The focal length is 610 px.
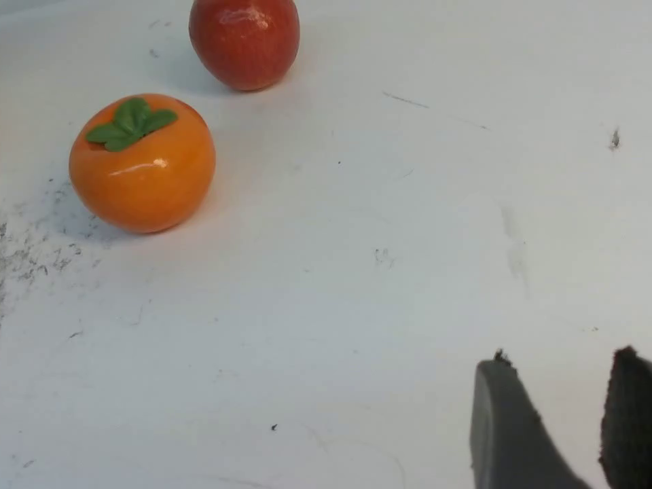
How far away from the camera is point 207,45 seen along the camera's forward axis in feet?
1.432

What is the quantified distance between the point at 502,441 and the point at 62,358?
0.274 metres

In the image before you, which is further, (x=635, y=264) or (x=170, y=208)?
(x=170, y=208)

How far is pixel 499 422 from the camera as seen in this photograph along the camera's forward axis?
8.9 cm

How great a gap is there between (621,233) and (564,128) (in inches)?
3.76

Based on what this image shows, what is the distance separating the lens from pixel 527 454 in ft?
0.273

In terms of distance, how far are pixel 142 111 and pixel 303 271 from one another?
0.437 ft

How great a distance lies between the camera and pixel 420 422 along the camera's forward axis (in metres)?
0.250

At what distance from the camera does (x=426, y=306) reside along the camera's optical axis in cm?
29.3

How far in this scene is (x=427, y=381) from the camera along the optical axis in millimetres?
263

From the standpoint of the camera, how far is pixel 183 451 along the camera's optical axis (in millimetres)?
258

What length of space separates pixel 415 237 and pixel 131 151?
159 mm

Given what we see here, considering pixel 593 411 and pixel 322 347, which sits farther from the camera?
pixel 322 347

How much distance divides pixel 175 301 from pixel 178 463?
94 millimetres

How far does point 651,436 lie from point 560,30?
0.430 m

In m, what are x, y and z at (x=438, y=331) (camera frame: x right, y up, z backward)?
(0.051, -0.040, -0.281)

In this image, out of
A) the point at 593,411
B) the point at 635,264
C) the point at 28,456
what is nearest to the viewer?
the point at 593,411

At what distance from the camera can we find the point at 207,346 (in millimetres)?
298

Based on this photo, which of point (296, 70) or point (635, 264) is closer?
point (635, 264)

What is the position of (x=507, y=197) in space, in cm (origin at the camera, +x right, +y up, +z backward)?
(9.9, 2.5, -33.8)

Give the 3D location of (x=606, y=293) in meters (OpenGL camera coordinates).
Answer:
(0.127, -0.022, -0.281)

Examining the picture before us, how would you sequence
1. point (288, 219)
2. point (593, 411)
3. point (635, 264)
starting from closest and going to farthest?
1. point (593, 411)
2. point (635, 264)
3. point (288, 219)

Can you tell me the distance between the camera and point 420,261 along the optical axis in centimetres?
31.5
